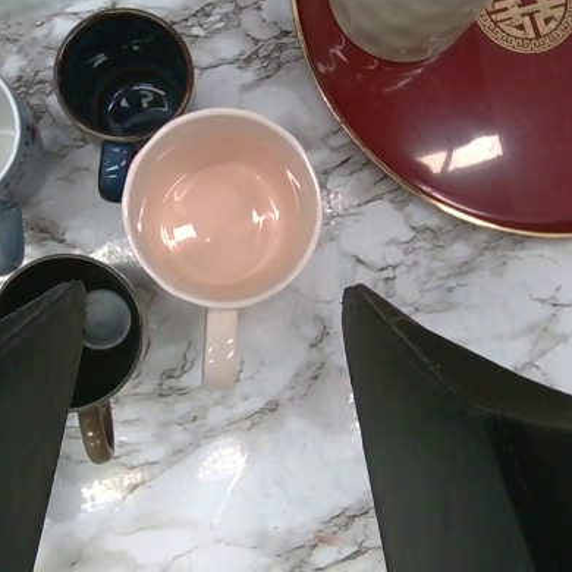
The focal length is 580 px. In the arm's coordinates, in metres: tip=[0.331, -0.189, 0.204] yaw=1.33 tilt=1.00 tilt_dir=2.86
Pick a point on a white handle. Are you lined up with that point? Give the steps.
White handle: at (222, 363)
Spot straight below the gripper: (208, 300)
Offset right in the image ~ 0.006 m
Offset up in the image ~ -0.028 m
Image right, in the arm's axes = (cos(yaw), sin(yaw)) = (cos(1.33), sin(1.33)) = (0.238, 0.971)
Image up, in the arm's axes = (-sin(yaw), cos(yaw)) = (-0.971, 0.238)
Move = offset right * image right + offset up * image up = 0.006 * (0.238, 0.971) + (-0.028) * (-0.971, 0.238) = (0.029, -0.001) m
Target = tip + move = (0.331, -0.189) + (0.029, -0.001) = (0.360, -0.190) m
Length of the move = sqrt(0.029**2 + (-0.001)**2) = 0.029 m
Lined up (within 0.02 m)? 0.029 >= 0.02, so no
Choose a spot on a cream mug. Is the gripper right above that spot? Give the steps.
Cream mug: at (222, 198)
Spot straight below the gripper: (208, 300)
Offset right in the image ~ 0.008 m
Offset up in the image ~ 0.059 m
Image right, in the arm's axes = (cos(yaw), sin(yaw)) = (cos(1.33), sin(1.33)) = (0.238, 0.971)
Image up, in the arm's axes = (-sin(yaw), cos(yaw)) = (-0.971, 0.238)
Move = offset right * image right + offset up * image up = 0.008 * (0.238, 0.971) + 0.059 * (-0.971, 0.238) = (-0.055, 0.022) m
Target = tip + move = (0.331, -0.189) + (-0.055, 0.022) = (0.276, -0.167) m
Length of the move = sqrt((-0.055)**2 + 0.022**2) = 0.059 m
Lined up (within 0.02 m)? 0.059 >= 0.02, so no
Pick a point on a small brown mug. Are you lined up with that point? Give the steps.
Small brown mug: at (123, 316)
Spot straight below the gripper: (208, 300)
Offset right in the image ~ -0.040 m
Offset up in the image ~ -0.008 m
Image right, in the arm's axes = (cos(yaw), sin(yaw)) = (cos(1.33), sin(1.33)) = (0.238, 0.971)
Image up, in the arm's axes = (-sin(yaw), cos(yaw)) = (-0.971, 0.238)
Move = offset right * image right + offset up * image up = -0.040 * (0.238, 0.971) + (-0.008) * (-0.971, 0.238) = (-0.002, -0.041) m
Target = tip + move = (0.331, -0.189) + (-0.002, -0.041) = (0.329, -0.230) m
Length of the move = sqrt((-0.002)**2 + (-0.041)**2) = 0.041 m
Lined up (within 0.02 m)? 0.041 >= 0.02, so no
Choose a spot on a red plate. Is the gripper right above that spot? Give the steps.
Red plate: at (553, 125)
Spot straight below the gripper: (208, 300)
Offset right in the image ~ 0.210 m
Offset up in the image ~ 0.104 m
Image right, in the arm's axes = (cos(yaw), sin(yaw)) = (cos(1.33), sin(1.33)) = (0.238, 0.971)
Image up, in the arm's axes = (-sin(yaw), cos(yaw)) = (-0.971, 0.238)
Move = offset right * image right + offset up * image up = 0.210 * (0.238, 0.971) + 0.104 * (-0.971, 0.238) = (-0.051, 0.229) m
Target = tip + move = (0.331, -0.189) + (-0.051, 0.229) = (0.280, 0.040) m
Length of the move = sqrt((-0.051)**2 + 0.229**2) = 0.235 m
Lined up (within 0.02 m)? 0.235 >= 0.02, so no
